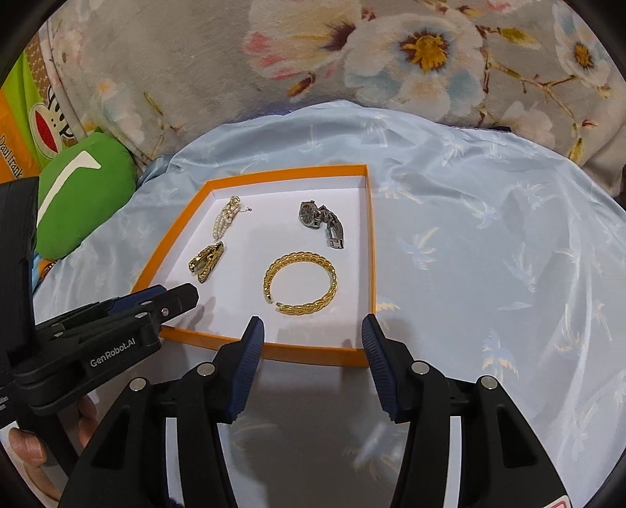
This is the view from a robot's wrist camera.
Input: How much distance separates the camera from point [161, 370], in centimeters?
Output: ~15.4 centimeters
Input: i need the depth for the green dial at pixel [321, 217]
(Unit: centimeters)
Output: ~23.3 centimeters
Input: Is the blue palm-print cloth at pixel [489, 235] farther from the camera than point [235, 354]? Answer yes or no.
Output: Yes
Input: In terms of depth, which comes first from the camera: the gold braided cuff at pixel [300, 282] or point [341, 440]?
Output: Point [341, 440]
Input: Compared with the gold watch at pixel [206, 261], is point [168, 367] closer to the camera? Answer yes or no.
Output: Yes
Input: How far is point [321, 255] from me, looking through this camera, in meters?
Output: ~0.212 meters
